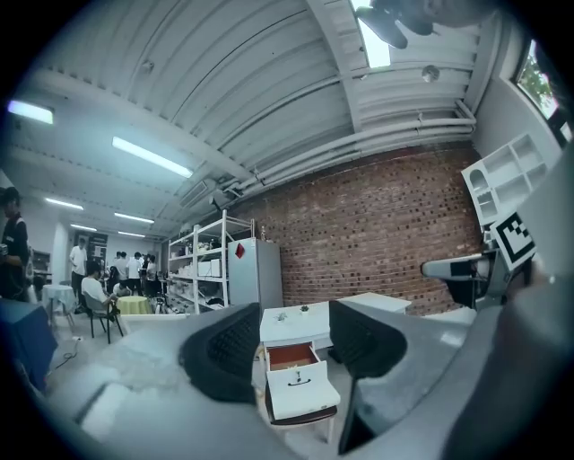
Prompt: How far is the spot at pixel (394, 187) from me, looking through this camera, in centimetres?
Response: Approximately 133.9cm

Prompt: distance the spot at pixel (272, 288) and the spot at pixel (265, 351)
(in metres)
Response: Approximately 0.945m

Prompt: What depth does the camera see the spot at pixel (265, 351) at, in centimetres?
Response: Approximately 66.9cm

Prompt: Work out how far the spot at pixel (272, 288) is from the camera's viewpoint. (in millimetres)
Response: Approximately 1612mm

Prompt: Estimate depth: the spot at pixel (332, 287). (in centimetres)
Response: Approximately 155.4cm

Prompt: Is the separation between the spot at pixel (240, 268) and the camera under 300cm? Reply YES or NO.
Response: YES

